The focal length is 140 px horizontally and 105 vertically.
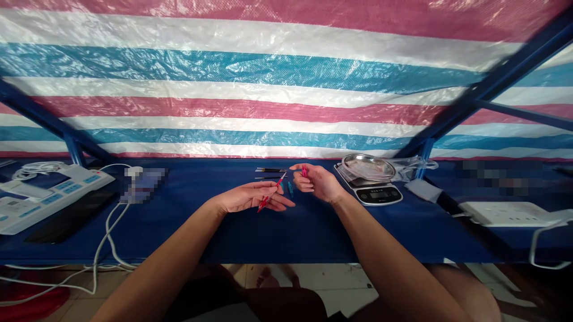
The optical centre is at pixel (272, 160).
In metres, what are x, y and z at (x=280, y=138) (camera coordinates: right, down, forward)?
(0.028, -0.107, 0.520)

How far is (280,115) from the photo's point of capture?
44.6 cm

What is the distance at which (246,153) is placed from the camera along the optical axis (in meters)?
0.554

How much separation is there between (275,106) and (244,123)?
132 millimetres

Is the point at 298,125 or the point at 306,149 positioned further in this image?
the point at 306,149

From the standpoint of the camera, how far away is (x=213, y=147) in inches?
21.51

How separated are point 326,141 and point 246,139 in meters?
0.297

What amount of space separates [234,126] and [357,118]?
1.322 ft

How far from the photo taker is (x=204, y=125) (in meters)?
0.483

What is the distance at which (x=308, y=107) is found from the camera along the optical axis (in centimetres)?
40.2

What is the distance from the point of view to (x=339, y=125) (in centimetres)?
46.5

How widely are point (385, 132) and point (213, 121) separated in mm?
569

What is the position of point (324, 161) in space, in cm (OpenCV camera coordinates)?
(21.0, 0.4, 57.4)

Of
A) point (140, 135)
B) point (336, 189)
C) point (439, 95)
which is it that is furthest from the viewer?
point (140, 135)

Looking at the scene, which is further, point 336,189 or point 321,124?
point 321,124

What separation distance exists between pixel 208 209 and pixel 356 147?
1.740 feet

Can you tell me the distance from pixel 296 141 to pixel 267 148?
0.376ft

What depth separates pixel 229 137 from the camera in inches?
20.38

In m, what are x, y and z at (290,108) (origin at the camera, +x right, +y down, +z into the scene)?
(0.051, -0.206, 0.413)

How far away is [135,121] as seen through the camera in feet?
1.497

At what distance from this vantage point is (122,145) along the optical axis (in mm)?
526

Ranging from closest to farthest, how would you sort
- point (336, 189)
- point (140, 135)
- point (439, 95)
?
point (336, 189) → point (439, 95) → point (140, 135)

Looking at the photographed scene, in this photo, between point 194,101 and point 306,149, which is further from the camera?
point 306,149
